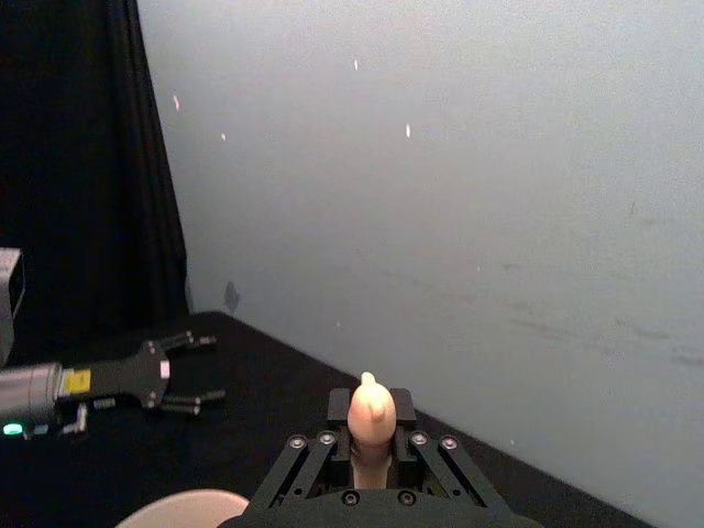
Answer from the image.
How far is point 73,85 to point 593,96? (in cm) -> 95.2cm
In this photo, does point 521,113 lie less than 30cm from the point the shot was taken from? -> no
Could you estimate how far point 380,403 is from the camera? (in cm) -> 13.8cm
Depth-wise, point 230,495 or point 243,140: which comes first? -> point 230,495
